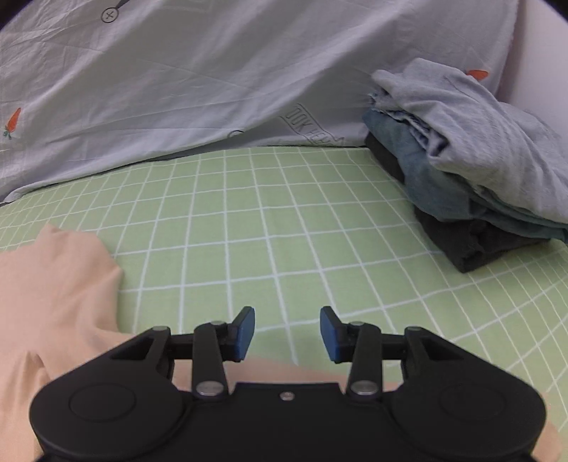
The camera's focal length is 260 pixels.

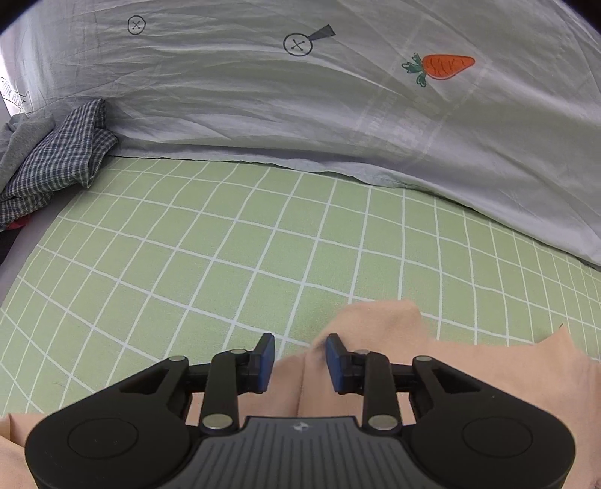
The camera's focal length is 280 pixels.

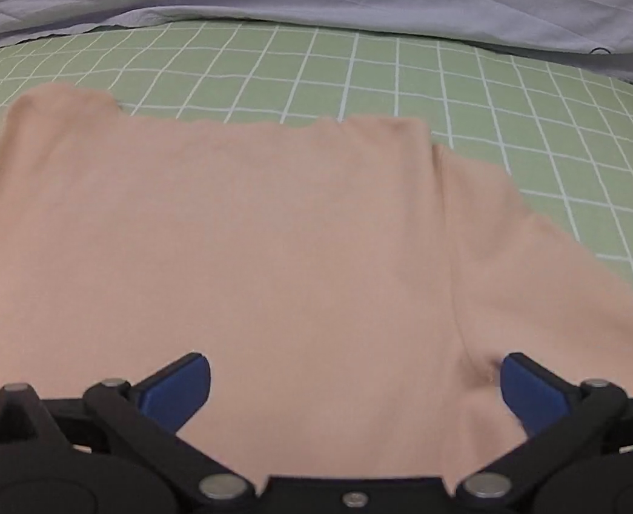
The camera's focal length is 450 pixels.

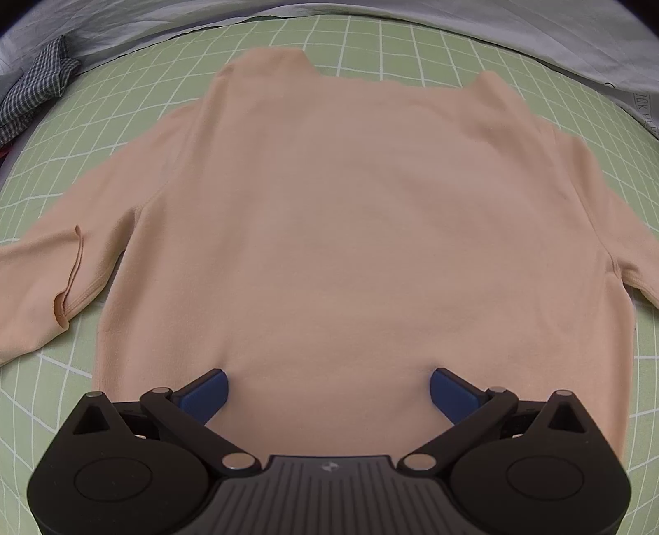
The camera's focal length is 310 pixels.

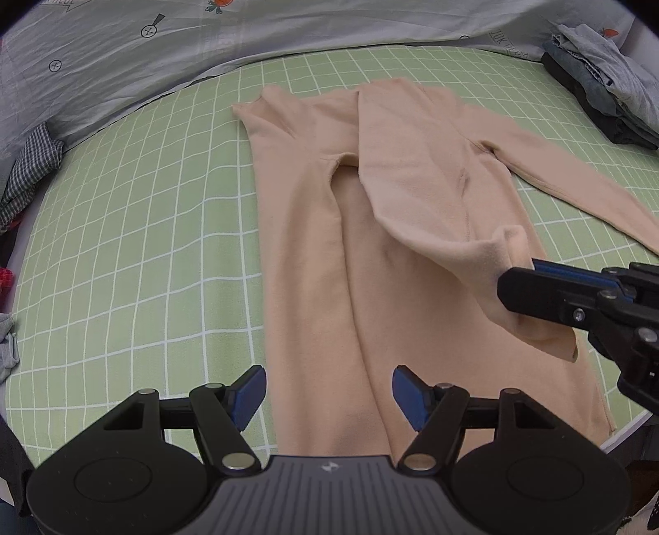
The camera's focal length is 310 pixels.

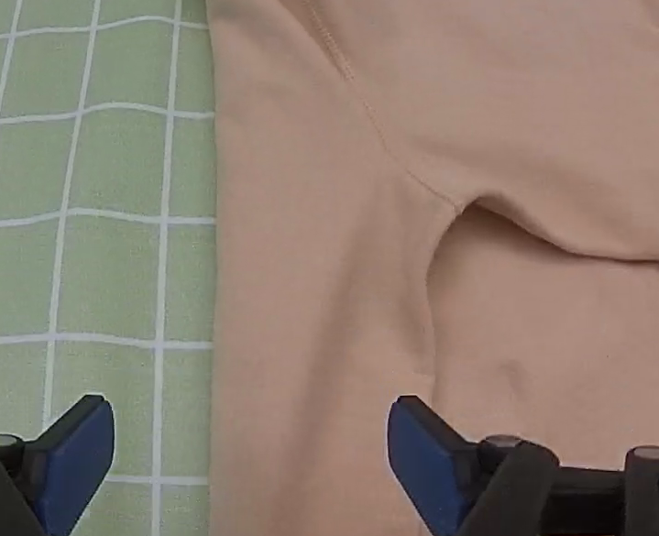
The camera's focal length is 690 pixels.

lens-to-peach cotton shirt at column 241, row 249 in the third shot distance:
23cm
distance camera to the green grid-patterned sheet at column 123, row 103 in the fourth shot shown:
22cm
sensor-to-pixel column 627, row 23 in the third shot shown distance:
33cm
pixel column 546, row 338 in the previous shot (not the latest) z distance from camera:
12cm
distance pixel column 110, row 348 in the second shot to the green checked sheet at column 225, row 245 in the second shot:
13cm
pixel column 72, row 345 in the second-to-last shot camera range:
24cm
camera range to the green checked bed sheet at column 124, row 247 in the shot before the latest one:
28cm
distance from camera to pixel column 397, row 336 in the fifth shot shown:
23cm
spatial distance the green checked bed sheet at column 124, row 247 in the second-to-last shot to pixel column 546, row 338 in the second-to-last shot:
37cm
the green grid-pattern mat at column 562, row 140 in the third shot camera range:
30cm
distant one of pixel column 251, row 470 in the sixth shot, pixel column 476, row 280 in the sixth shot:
pixel column 476, row 280 in the sixth shot
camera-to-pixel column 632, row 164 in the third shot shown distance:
29cm
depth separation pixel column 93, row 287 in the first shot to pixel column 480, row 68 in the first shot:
11cm
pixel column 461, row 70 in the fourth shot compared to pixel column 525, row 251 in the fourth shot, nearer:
pixel column 525, row 251 in the fourth shot
